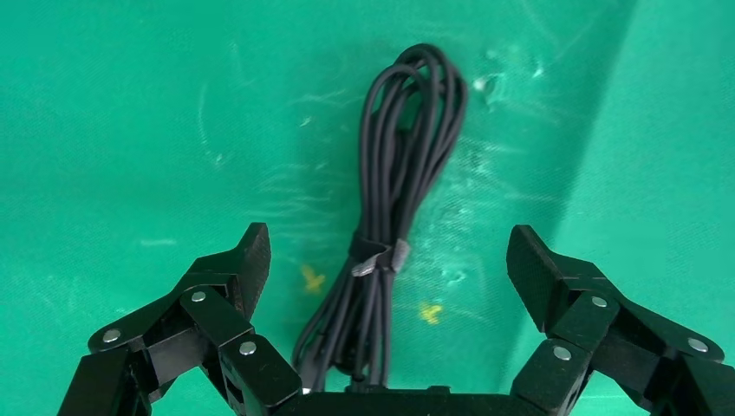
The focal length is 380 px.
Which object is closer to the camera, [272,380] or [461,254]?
[272,380]

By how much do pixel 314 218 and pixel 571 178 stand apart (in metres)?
0.127

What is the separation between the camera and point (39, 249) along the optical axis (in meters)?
0.202

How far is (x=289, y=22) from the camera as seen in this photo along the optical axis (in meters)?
0.177

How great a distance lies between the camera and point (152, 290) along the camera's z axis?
20.2cm

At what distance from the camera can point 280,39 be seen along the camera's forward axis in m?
0.178

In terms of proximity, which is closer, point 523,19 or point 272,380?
point 272,380

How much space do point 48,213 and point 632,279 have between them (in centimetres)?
30.4

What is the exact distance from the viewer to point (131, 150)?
191 millimetres

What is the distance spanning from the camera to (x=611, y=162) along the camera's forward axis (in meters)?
0.178

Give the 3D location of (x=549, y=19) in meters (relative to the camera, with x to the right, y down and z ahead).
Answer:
(0.082, -0.088, 0.170)

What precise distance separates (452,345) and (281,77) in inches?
6.34

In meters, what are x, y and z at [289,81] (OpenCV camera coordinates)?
(-0.038, -0.063, 0.181)

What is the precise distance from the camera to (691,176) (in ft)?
0.582

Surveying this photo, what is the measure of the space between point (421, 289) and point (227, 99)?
13.5cm

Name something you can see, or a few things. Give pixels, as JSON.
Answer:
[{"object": "data cable", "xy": [407, 165]}]

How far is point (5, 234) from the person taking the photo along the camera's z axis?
202 millimetres
